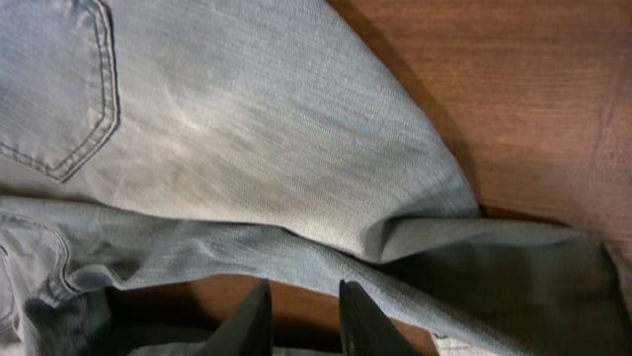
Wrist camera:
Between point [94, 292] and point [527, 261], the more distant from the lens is point [94, 292].
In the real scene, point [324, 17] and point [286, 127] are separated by 6 cm, point to point.
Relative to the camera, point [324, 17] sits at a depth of 16 cm.
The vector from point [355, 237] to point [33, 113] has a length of 23 cm.
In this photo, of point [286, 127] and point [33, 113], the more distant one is point [33, 113].
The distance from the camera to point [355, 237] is 14 cm.
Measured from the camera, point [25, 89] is 21 cm away.
